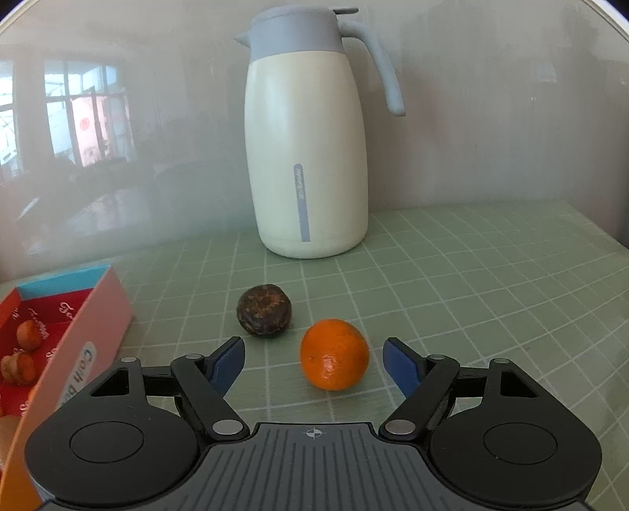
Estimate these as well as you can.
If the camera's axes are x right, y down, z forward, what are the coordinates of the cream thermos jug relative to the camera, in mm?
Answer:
(-6, -108, 261)
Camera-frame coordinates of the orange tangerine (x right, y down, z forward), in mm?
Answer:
(12, 45, 158)
